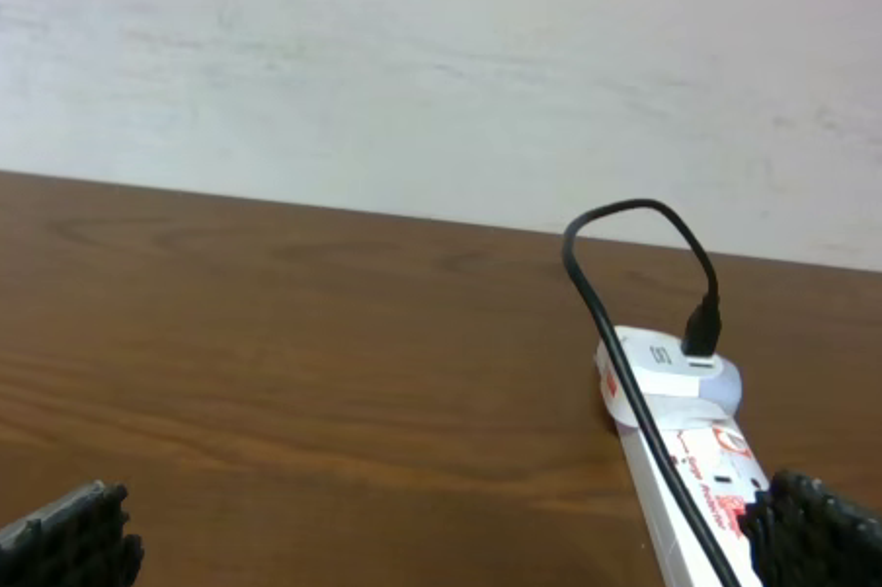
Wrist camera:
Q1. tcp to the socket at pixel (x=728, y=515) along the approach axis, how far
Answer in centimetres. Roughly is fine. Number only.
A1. 16

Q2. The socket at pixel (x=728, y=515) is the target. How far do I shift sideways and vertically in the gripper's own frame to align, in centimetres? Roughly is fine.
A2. right: 14, down: 14

